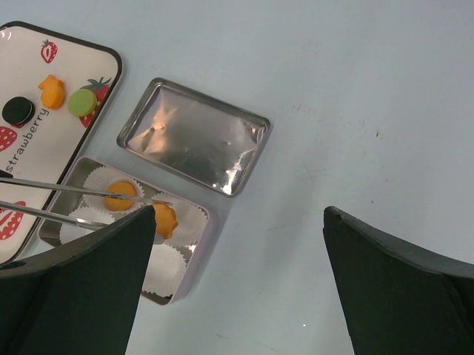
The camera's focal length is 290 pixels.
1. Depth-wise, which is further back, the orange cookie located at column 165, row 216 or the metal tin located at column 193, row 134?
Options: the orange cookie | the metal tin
the metal tin
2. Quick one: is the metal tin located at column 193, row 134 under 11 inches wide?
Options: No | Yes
Yes
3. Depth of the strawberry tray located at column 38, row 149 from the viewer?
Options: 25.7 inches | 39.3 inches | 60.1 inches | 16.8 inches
16.8 inches
